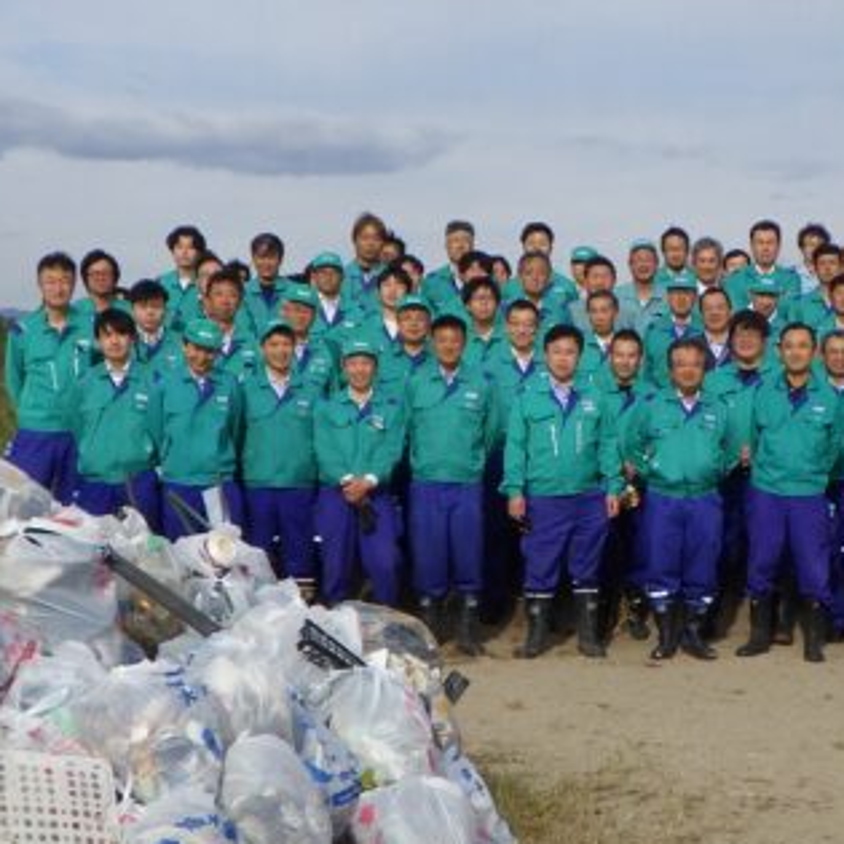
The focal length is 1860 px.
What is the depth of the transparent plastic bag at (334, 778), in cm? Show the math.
Edges: (304, 705), (353, 813)
True size ≈ 35.1 cm
Size in pixels = √((353 - 304)² + (813 - 705)²) = 119 px
Depth = focal length · true size / size in pixels = 1860 · 35.1 / 119 = 548.6 cm
